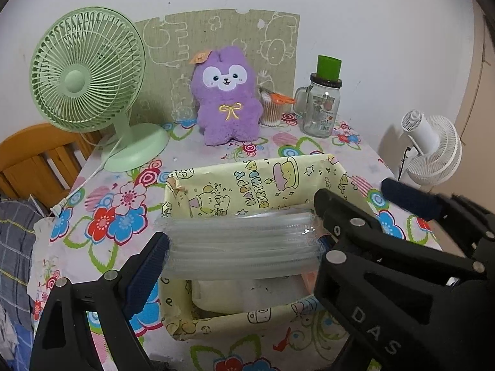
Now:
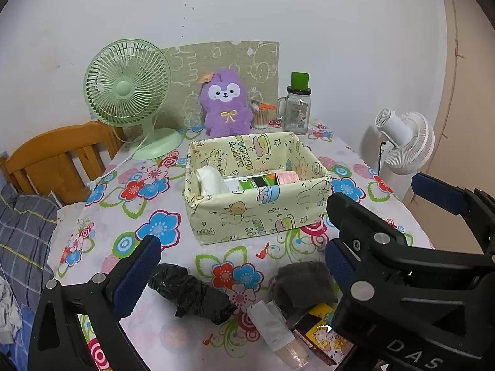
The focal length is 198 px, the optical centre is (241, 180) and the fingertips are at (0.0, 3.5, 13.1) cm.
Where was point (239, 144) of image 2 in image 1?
[252, 175]
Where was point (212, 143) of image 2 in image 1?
[206, 174]
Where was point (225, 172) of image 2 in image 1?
[226, 212]
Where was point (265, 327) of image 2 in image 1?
out of view
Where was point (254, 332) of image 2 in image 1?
out of view
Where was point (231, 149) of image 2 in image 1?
[237, 182]
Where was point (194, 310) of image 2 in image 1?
out of view
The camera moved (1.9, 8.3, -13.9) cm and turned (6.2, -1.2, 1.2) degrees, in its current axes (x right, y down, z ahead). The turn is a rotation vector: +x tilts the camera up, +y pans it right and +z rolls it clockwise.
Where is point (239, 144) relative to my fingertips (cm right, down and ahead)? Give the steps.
In image 1: (252, 175)
Lens distortion: small
Corrected for the turn = (252, 175) rotated by (-6.2, 1.2, -1.2) degrees = (256, 196)
Disparity in y = 196 − 144 = 52 px
Pixels from centre = 196 − 180 = 16 px
Depth = (focal length × move down − pixels from centre × move ahead) ÷ disparity = (198 × 8.3 − 16 × (-13.9)) ÷ 52 = (1643.4 − (-222.4)) ÷ 52 = 1865.8 ÷ 52 = 35.9 cm
Right of the camera = (x − centre x) × depth ÷ focal length = (239 − 241) × 35.9 ÷ 198 = -0.4 cm
Down from the camera = (y − centre y) × depth ÷ focal length = (144 − 180) × 35.9 ÷ 198 = -6.5 cm
From the fingertips = (right, down, depth) − fingertips = (-0.4, -6.5, 35.9) − (0.0, 3.5, 13.1) = (-0.4, -10.0, 22.8) cm
If I closed now, would that point be between the fingertips? no
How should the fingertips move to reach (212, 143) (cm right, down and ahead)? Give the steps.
In image 1: (206, 174)
Lens distortion: small
Corrected for the turn = (206, 174) rotated by (-6.2, 1.2, -1.2) degrees = (210, 196)
Disparity in y = 196 − 143 = 53 px
Pixels from centre = 196 − 180 = 16 px
Depth = (focal length × move down − pixels from centre × move ahead) ÷ disparity = (198 × 8.3 − 16 × (-13.9)) ÷ 53 = (1643.4 − (-222.4)) ÷ 53 = 1865.8 ÷ 53 = 35.2 cm
Right of the camera ≈ -5.3 cm
Down from the camera ≈ -6.7 cm
From the fingertips = (right, down, depth) − fingertips = (-5.3, -6.7, 35.2) − (0.0, 3.5, 13.1) = (-5.3, -10.2, 22.1) cm
If I closed now, would that point be between the fingertips? no
